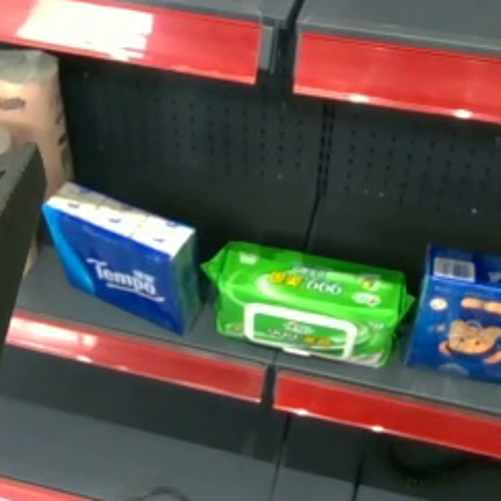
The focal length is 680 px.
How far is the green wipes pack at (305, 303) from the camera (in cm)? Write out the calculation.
Physical size ≈ 17.2 cm
Opposite edges: (219, 287), (399, 322)
Apparent size = sqrt((399 - 219)^2 + (322 - 287)^2) = 183 px
Distance from the camera = focal length * physical size / apparent size = 680 * 17.2 / 183 = 63.9 cm
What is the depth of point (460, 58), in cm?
41.6
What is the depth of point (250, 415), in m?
0.99
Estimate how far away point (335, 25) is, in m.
0.43
